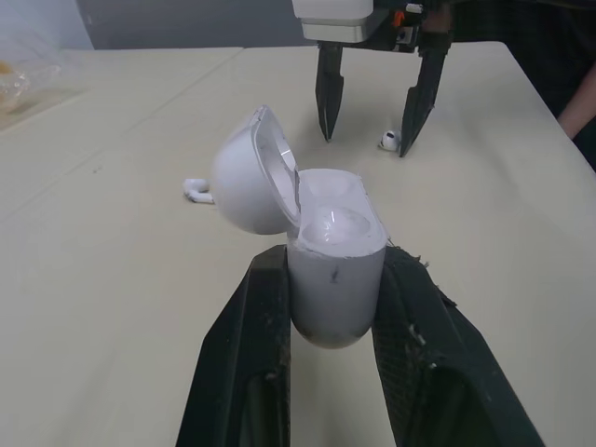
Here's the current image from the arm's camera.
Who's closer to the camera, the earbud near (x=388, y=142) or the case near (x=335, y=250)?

Looks like the case.

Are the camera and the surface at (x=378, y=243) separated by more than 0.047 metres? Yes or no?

Yes

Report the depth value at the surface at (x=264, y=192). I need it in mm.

About 75 millimetres.

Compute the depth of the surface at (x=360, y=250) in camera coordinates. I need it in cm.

7.0 centimetres from the camera.

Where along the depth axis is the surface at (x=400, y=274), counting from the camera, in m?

It's about 0.073 metres away.

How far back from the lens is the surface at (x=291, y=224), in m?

0.077 metres or so.

